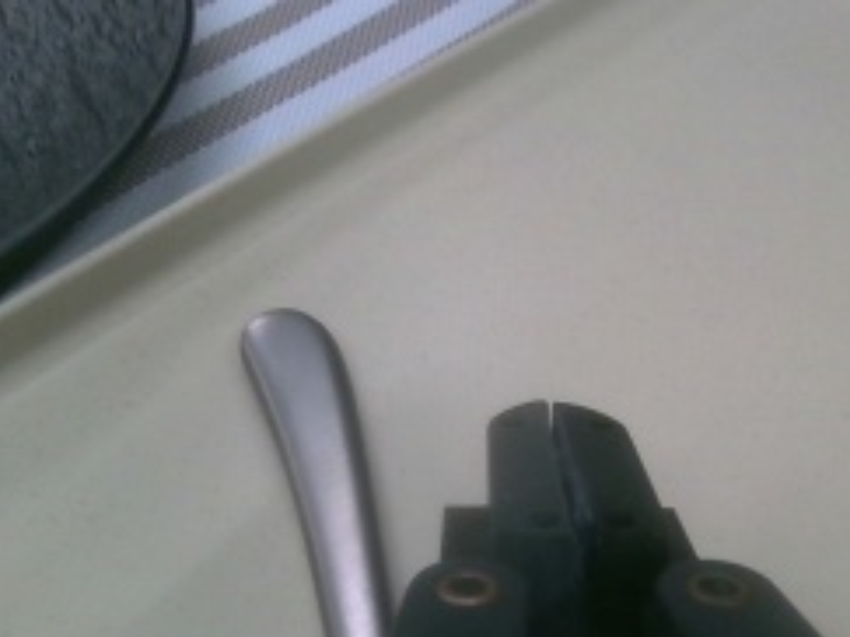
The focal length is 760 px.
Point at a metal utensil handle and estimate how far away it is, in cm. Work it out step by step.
Location: (316, 460)
Opposite edges: (296, 498), (370, 477)
Apparent size = √((370 − 296)² + (498 − 477)²) = 77 px
Physical size ≈ 1.4 cm
Depth = focal length × physical size ÷ apparent size = 760 × 1.4 ÷ 77 = 13.8 cm
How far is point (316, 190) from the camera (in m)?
0.172
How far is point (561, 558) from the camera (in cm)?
7.5
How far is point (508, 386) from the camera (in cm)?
15.8
